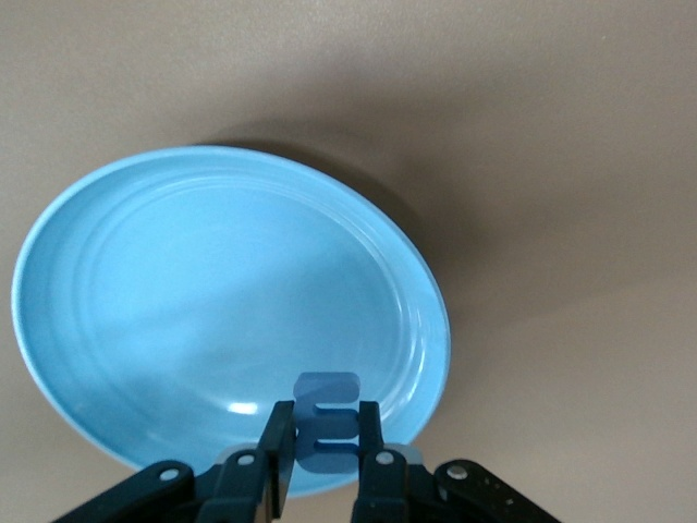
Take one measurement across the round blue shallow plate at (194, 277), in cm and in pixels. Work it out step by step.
True size ~ 18.5 cm
Opposite edges: (17, 334), (430, 275)
Size in the image = sqrt((430 - 17)**2 + (334 - 275)**2) = 417 px
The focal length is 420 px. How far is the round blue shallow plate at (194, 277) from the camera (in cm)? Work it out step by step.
Depth = focal length * true size / size in the image = 420 * 18.5 / 417 = 18.6 cm
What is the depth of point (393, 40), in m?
0.159
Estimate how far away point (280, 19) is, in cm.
15.6
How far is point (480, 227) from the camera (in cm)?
19.2
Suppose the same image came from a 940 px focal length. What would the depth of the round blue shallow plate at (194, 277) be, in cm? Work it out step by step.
Depth = focal length * true size / size in the image = 940 * 18.5 / 417 = 41.7 cm
